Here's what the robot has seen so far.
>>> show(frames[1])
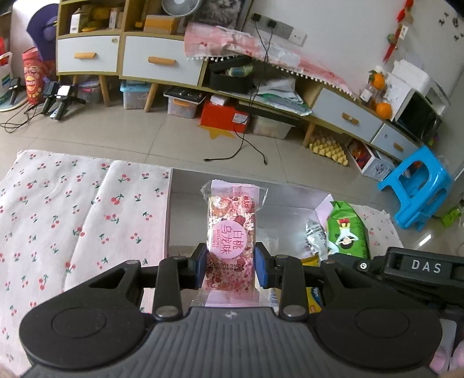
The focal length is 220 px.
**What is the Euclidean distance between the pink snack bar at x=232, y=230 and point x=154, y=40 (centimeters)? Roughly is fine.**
89 centimeters

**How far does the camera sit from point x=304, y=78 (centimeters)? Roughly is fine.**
95 centimeters

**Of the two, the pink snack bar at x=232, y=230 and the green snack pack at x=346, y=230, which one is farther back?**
the green snack pack

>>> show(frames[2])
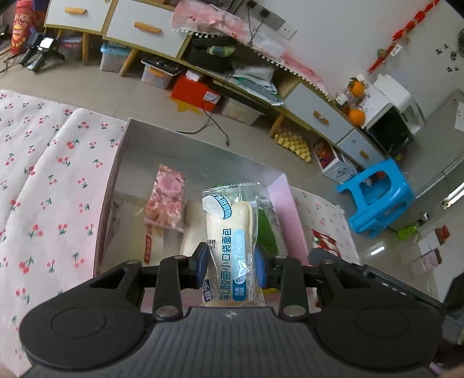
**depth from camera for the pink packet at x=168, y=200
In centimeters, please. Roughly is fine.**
21 centimeters

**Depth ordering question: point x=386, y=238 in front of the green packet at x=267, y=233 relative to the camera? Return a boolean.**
false

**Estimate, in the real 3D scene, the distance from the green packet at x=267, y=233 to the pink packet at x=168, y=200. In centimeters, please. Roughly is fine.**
11 centimeters

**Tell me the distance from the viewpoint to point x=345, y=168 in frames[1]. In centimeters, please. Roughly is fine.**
117 centimeters

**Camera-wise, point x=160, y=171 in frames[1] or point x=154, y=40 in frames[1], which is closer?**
point x=160, y=171 in frames[1]

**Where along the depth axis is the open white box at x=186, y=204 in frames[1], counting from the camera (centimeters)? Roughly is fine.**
27 centimeters

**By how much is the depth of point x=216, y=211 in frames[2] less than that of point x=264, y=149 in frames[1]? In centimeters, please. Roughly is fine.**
87 centimeters

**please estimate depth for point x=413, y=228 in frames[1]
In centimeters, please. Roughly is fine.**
104 centimeters

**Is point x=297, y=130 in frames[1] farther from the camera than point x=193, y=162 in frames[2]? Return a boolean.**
true

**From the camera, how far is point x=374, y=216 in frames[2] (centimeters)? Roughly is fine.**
108 centimeters

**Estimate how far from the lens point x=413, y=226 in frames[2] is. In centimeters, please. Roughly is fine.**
164 centimeters

